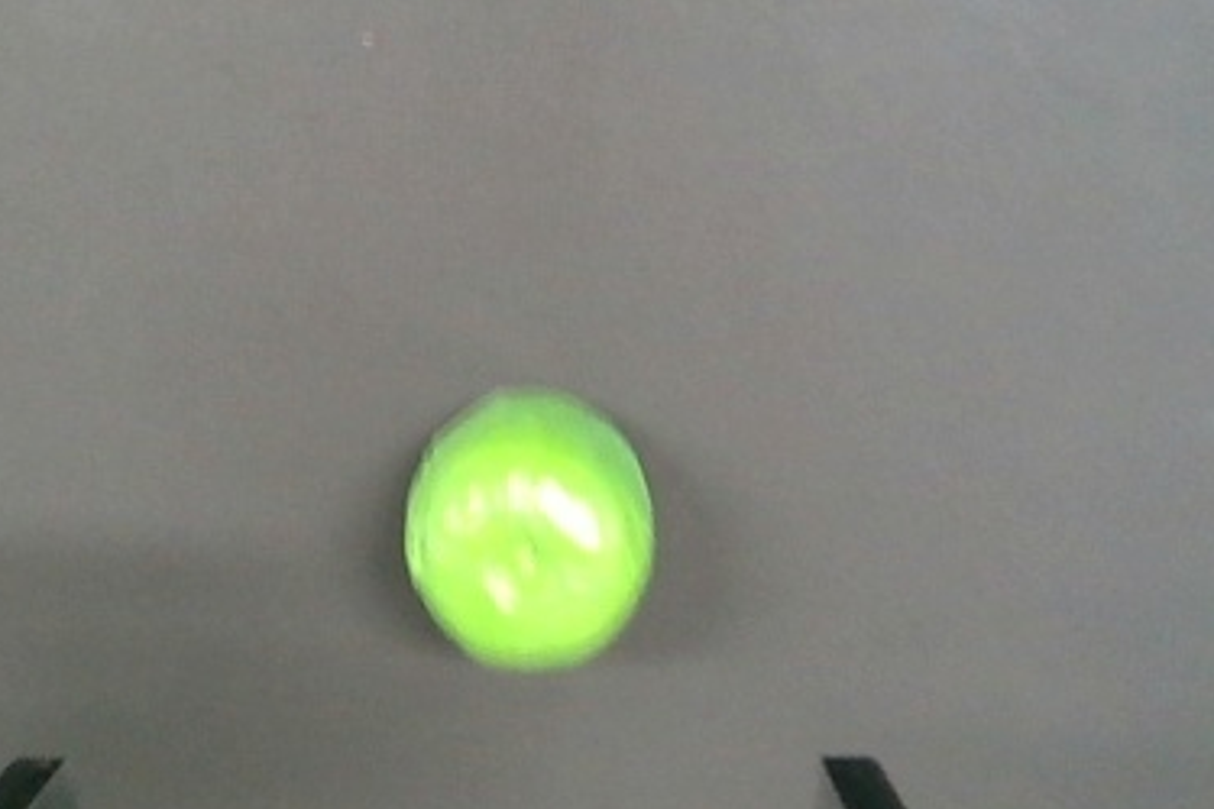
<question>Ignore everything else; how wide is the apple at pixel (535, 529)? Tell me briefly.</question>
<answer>6.9 cm, roughly.</answer>
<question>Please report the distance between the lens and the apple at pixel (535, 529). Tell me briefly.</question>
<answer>Close to 33.4 cm.</answer>
